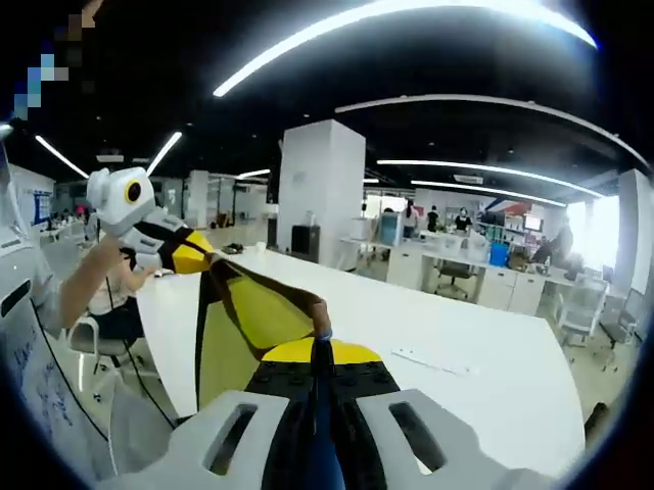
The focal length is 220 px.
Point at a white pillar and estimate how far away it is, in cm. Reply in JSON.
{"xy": [323, 153], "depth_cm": 301.1}
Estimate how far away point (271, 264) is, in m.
1.458
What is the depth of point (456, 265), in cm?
288.3
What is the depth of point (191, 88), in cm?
200.6
